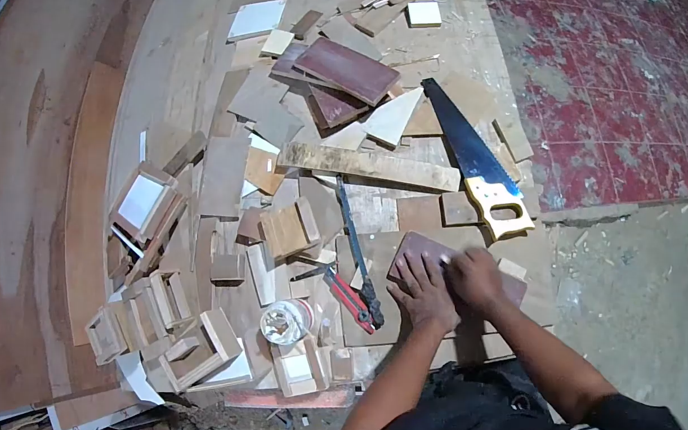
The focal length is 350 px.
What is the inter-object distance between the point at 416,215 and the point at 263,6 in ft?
2.476

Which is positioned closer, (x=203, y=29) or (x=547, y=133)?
(x=203, y=29)

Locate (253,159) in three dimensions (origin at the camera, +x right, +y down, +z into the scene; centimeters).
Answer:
(-21.2, -13.2, 78.0)

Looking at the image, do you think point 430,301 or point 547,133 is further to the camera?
point 547,133

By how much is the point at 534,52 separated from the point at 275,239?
59.83 inches

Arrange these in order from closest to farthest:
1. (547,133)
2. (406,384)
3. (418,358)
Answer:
(406,384), (418,358), (547,133)

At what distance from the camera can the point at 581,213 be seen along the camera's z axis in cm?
123.4

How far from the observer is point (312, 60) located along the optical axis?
0.737m

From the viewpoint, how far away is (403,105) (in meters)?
0.743

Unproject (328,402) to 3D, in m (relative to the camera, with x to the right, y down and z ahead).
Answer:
(-0.055, 0.431, 0.731)

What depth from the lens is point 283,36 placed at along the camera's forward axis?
2.699ft

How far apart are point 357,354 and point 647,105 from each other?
6.095 ft

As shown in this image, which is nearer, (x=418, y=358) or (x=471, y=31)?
(x=418, y=358)

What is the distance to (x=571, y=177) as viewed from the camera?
1241 millimetres

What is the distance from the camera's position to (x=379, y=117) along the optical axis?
0.748 meters

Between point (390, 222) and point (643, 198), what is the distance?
4.446 ft

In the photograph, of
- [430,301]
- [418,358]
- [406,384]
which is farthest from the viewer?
[430,301]

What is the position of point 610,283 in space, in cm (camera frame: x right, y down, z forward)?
(122.7, 28.6, 124.0)

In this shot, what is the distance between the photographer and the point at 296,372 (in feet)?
3.152

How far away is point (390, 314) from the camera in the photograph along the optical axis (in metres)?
0.665

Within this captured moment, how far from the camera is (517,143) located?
2.318 ft

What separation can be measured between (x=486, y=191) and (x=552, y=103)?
1040 mm

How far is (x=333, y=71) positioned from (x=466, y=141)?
1.082ft
